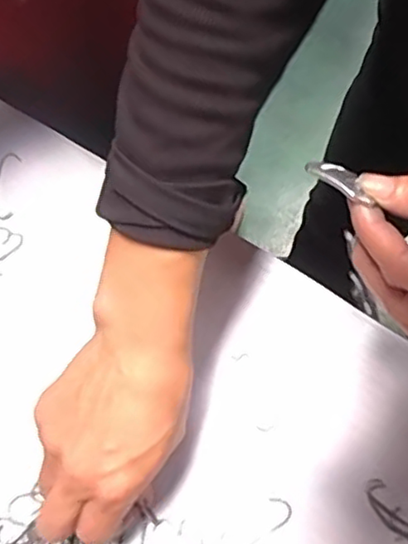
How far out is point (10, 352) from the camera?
438 millimetres

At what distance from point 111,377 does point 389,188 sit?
166 millimetres

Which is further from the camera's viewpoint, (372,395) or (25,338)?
(25,338)

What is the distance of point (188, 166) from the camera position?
11.61 inches

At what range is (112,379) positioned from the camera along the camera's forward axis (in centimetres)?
33.5

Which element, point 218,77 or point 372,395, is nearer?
point 218,77

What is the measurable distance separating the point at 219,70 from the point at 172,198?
64 mm

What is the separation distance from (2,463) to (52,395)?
3.67 inches

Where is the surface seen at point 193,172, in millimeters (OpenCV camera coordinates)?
(-4, -47, 297)

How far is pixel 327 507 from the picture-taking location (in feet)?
1.248

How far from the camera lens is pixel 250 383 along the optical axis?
1.326ft

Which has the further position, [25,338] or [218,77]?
[25,338]

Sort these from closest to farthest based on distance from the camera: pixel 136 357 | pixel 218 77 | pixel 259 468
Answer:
pixel 218 77 < pixel 136 357 < pixel 259 468

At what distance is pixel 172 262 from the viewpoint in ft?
1.024

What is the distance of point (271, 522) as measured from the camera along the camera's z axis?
1.257 feet

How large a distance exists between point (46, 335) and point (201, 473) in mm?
131

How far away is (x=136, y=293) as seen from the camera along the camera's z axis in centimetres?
32.1

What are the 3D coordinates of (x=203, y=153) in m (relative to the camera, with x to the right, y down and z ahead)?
(0.000, -0.056, 0.294)

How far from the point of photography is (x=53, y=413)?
34.8 cm

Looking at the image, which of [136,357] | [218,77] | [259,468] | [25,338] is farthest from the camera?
[25,338]

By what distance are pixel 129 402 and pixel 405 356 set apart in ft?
0.557

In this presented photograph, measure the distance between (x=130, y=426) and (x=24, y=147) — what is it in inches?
9.18

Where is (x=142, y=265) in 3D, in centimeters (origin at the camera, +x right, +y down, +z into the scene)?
(-2.9, -0.5, 31.6)
